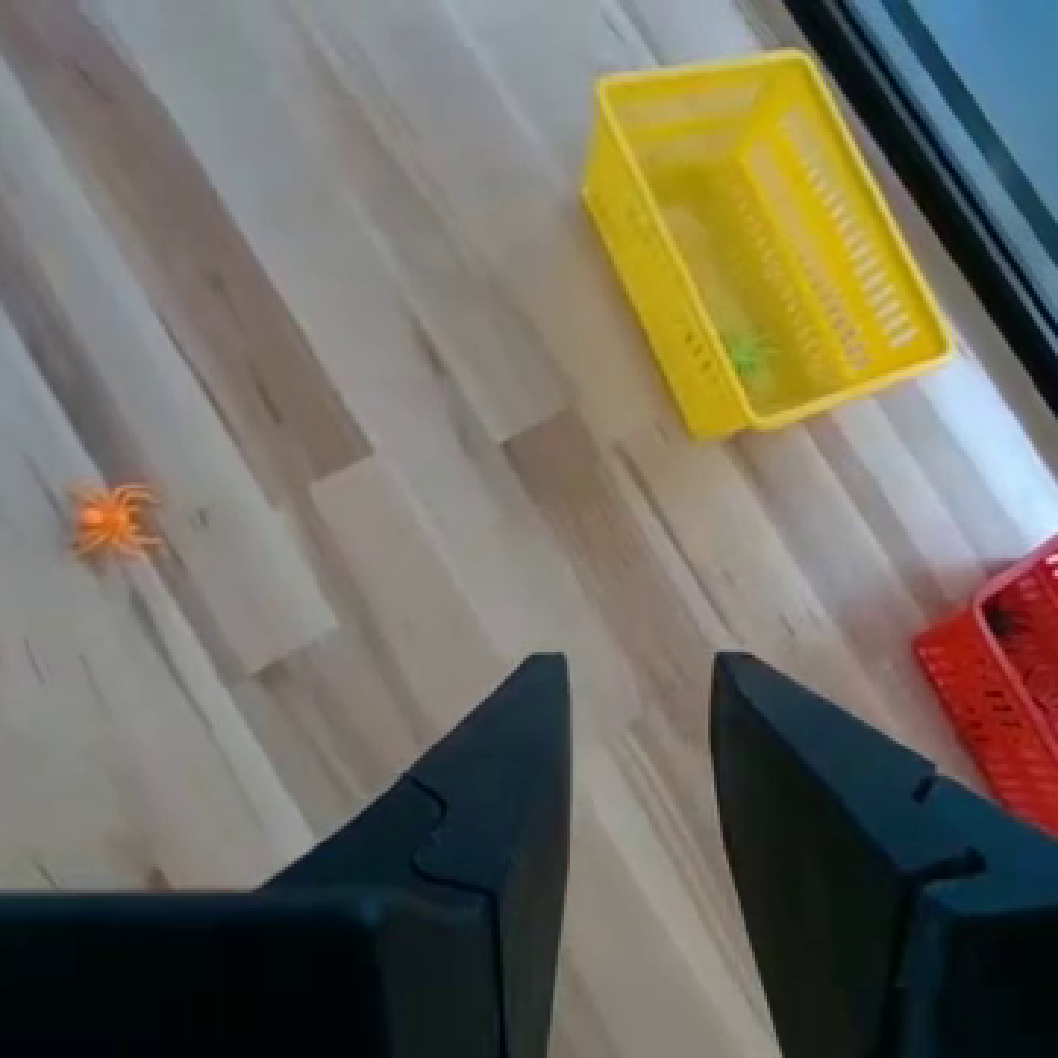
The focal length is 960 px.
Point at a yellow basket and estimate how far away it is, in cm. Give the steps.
Pixel: (777, 292)
Edges: (677, 68), (828, 403)
Apparent span = sqrt((828 - 677)^2 + (403 - 68)^2) = 367 px
Actual span ≈ 15.7 cm
Depth = focal length * actual span / apparent span = 960 * 15.7 / 367 = 41.1 cm
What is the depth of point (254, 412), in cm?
34.7
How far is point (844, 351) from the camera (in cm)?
43.4
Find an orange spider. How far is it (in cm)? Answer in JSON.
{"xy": [113, 533], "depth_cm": 31.8}
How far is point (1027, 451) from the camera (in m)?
0.474
